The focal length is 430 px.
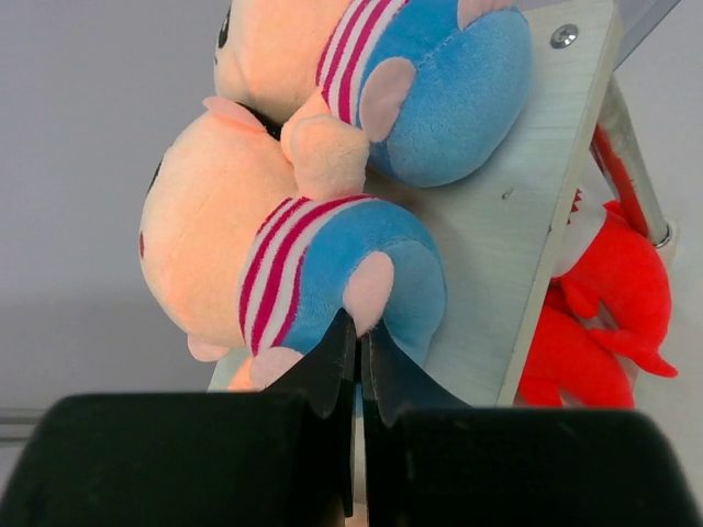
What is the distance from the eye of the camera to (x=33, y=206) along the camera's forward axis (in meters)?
0.362

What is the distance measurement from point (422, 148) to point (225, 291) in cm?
10.2

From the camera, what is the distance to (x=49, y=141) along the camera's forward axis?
0.336 metres

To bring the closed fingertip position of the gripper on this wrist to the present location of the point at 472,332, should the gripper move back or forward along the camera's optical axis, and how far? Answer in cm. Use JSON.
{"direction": "forward", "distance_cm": 3.5}

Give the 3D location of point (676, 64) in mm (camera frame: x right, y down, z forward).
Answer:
(364, -228, 485)

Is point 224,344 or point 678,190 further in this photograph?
point 678,190

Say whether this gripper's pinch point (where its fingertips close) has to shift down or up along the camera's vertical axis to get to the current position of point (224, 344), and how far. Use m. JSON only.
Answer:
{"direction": "down", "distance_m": 0.019}

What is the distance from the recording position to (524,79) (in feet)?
0.572

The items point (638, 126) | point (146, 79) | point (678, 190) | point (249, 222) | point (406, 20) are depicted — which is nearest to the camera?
point (406, 20)

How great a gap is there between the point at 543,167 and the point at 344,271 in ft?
0.349

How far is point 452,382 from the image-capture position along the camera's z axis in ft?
0.603

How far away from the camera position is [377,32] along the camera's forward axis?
15.4 cm

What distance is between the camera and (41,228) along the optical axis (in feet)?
1.232

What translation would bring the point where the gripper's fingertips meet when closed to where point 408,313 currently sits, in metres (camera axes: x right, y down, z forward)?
(0.018, -0.001, 0.009)

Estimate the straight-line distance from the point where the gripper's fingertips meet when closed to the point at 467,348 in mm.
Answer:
60

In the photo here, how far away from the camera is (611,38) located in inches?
7.20

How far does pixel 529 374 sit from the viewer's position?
1.246 ft

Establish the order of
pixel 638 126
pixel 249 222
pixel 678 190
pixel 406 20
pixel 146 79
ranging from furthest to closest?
pixel 638 126
pixel 678 190
pixel 146 79
pixel 249 222
pixel 406 20

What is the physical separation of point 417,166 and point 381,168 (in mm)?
16

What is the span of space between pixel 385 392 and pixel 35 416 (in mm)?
588

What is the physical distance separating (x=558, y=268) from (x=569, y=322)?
4.9 centimetres

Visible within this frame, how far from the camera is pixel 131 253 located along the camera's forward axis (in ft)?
1.409

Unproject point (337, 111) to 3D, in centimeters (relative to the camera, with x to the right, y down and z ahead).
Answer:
(-0.8, -6.0, 16.7)

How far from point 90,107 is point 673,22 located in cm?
62.5

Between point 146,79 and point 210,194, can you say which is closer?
point 210,194

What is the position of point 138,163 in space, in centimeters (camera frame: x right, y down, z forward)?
(-19.3, -8.9, 37.6)
